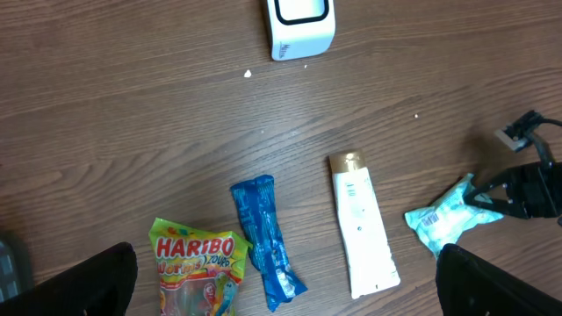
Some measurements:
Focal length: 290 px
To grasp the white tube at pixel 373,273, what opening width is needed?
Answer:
I'd put it at 5.8cm.
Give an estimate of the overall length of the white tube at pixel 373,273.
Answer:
Somewhere around 21.5cm.
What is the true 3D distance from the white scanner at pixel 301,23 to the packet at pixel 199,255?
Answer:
That's roughly 33.0cm.
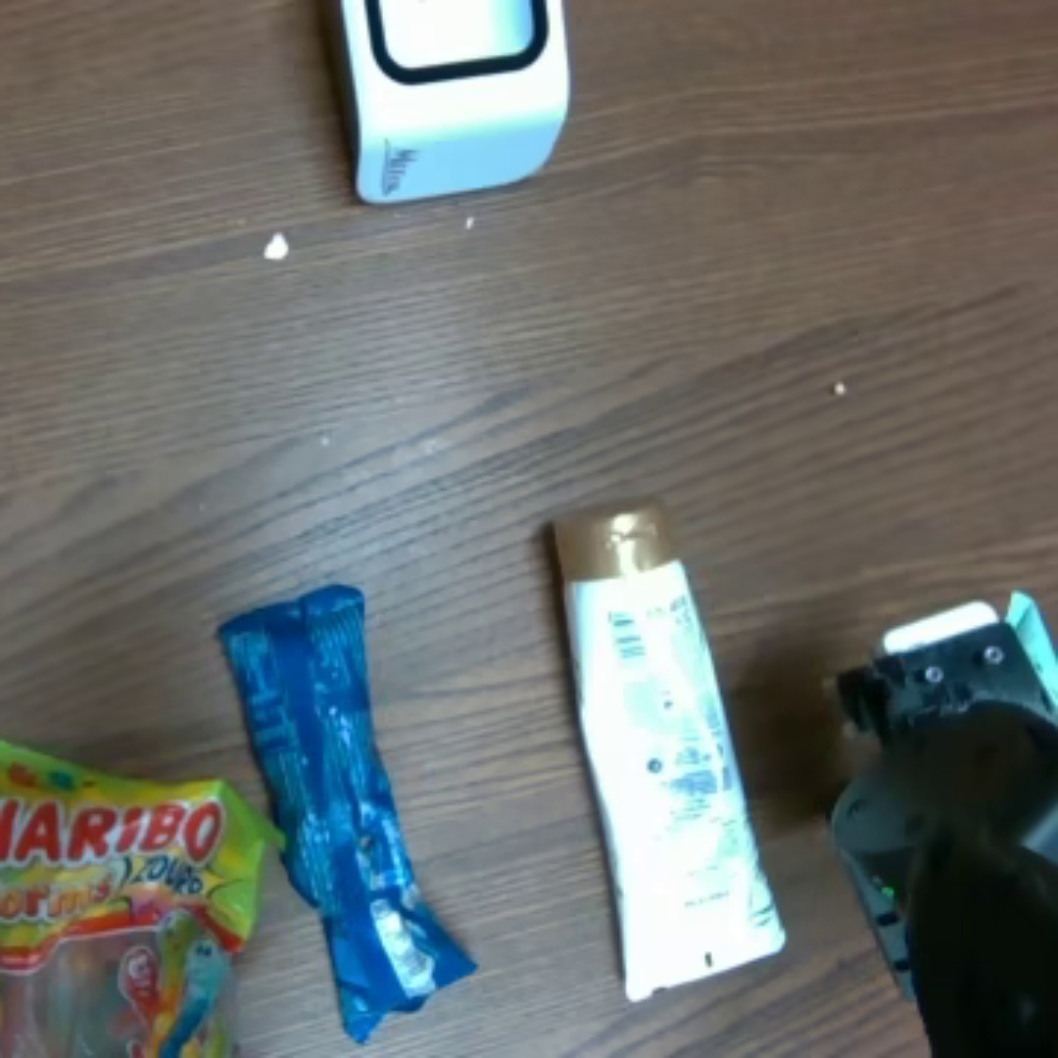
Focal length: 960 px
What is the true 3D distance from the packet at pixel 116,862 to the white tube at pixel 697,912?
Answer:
That's roughly 24.6cm.
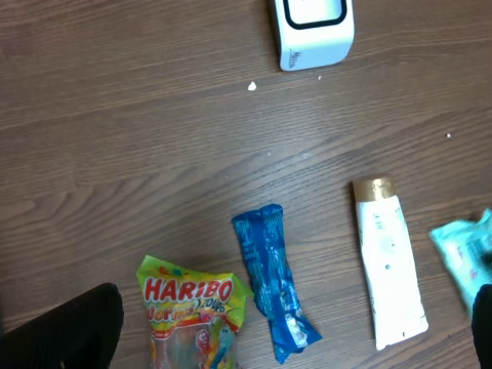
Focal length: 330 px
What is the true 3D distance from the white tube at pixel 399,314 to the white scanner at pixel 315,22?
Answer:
That's roughly 36.2cm.
